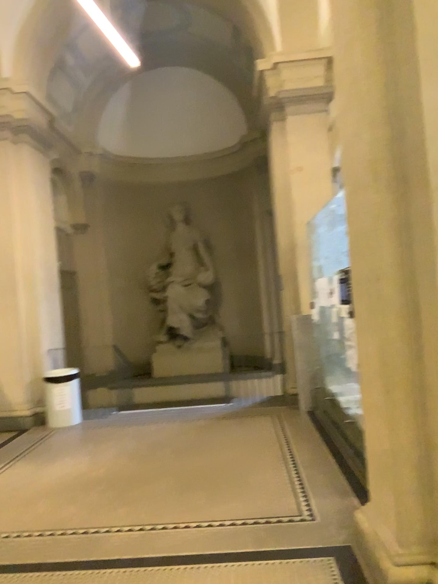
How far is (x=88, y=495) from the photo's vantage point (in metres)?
4.02

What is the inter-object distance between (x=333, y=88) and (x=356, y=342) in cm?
138

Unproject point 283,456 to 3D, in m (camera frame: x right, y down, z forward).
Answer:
(0.61, 1.61, 4.59)

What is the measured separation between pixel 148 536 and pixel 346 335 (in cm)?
207

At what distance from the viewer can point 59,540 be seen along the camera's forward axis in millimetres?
3293

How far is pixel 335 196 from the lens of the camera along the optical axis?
9.28 feet

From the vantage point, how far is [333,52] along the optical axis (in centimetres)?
258

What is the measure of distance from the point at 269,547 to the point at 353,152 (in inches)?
93.7

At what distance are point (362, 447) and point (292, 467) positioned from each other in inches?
73.6

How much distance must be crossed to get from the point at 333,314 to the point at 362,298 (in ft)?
5.59

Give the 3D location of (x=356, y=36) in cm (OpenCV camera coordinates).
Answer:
(69, -125, 244)

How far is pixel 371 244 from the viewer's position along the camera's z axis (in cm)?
240

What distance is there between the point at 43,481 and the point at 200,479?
145 cm

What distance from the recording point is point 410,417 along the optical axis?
237 centimetres

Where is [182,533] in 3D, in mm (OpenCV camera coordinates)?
(-238, 1666, 3271)

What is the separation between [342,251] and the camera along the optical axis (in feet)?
9.46

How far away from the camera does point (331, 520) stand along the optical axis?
3289mm

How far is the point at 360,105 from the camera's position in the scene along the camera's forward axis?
8.01 feet
